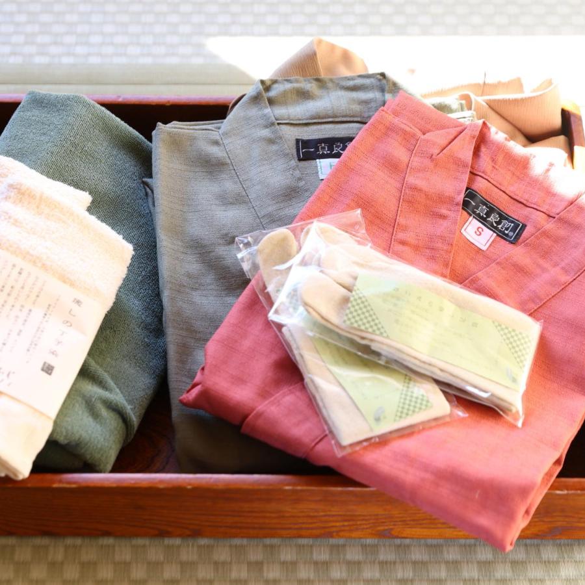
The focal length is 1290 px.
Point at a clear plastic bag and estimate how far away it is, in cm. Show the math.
Location: (406, 317)
Endpoints: (261, 240), (528, 374)
Apparent size = √((528 - 261)² + (374 - 240)²) = 299 px
Actual size ≈ 23.1 cm
Distance = focal length · actual size / apparent size = 1290 · 23.1 / 299 = 99.7 cm
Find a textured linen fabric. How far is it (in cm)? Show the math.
Location: (230, 207)
Endpoints: (183, 469), (280, 79)
Apparent size = √((280 - 183)² + (469 - 79)²) = 402 px
Actual size ≈ 35.4 cm
Distance = focal length · actual size / apparent size = 1290 · 35.4 / 402 = 113.6 cm
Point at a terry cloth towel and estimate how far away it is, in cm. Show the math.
Location: (136, 304)
Endpoints: (77, 95), (108, 469)
Apparent size = √((108 - 77)² + (469 - 95)²) = 375 px
Actual size ≈ 32.6 cm
Distance = focal length · actual size / apparent size = 1290 · 32.6 / 375 = 112.1 cm
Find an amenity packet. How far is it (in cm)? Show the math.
Location: (338, 359)
Endpoints: (253, 234), (401, 433)
Apparent size = √((401 - 253)² + (433 - 234)²) = 248 px
Actual size ≈ 18.9 cm
Distance = focal length · actual size / apparent size = 1290 · 18.9 / 248 = 98.3 cm
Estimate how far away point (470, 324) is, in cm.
100.5
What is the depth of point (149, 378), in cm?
107.3
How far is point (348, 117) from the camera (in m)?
1.181
